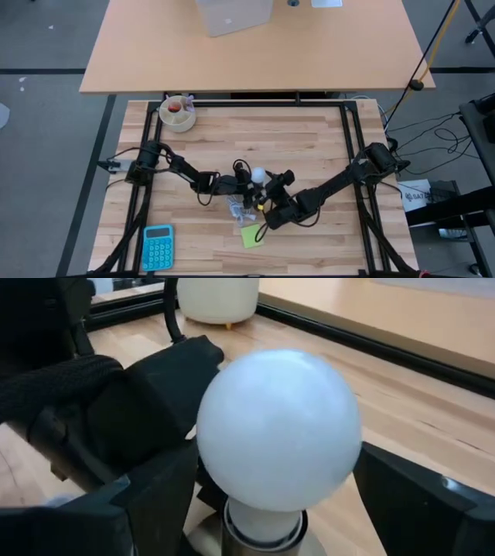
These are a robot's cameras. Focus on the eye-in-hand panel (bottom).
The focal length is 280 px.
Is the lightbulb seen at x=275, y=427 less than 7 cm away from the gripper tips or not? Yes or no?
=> yes
